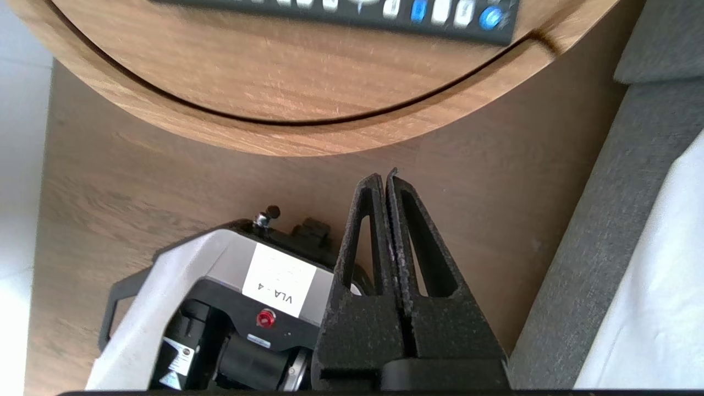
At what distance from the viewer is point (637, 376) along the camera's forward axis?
391 millimetres

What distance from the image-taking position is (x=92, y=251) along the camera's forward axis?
885 mm

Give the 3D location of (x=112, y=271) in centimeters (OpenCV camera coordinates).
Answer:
(-60.4, 17.8, 88.5)

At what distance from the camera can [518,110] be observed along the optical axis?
685 mm

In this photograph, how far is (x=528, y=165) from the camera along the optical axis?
0.693 m

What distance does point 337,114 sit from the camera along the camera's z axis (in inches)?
7.71

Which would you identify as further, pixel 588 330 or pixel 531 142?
pixel 531 142

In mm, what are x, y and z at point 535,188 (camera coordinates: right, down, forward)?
(360, -24, 695)

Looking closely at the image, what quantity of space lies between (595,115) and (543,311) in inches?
14.89

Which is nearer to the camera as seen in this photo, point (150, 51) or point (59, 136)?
point (150, 51)

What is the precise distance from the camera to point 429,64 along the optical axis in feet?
0.606

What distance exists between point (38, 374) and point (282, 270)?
36.17 inches

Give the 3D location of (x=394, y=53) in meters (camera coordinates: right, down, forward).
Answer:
(0.022, -0.077, 0.186)

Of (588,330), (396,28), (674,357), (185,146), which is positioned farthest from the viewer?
(185,146)

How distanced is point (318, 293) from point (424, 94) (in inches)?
18.17

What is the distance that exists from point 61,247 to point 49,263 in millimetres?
62

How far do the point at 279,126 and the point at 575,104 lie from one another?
0.671 metres

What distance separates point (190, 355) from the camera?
701 millimetres

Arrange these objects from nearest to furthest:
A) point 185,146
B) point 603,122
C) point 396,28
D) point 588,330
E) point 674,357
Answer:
point 396,28, point 674,357, point 588,330, point 603,122, point 185,146

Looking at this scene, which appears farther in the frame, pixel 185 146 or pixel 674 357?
pixel 185 146

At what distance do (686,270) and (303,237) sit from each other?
57.0 cm

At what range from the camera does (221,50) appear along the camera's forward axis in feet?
0.651

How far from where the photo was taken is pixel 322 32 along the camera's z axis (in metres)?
0.189
